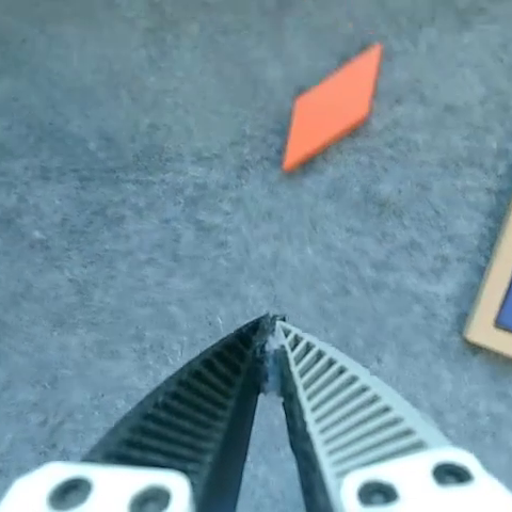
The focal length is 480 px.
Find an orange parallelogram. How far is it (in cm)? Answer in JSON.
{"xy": [334, 105], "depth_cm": 23.1}
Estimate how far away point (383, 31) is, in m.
0.237
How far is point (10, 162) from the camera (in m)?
0.259
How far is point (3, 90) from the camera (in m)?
0.260
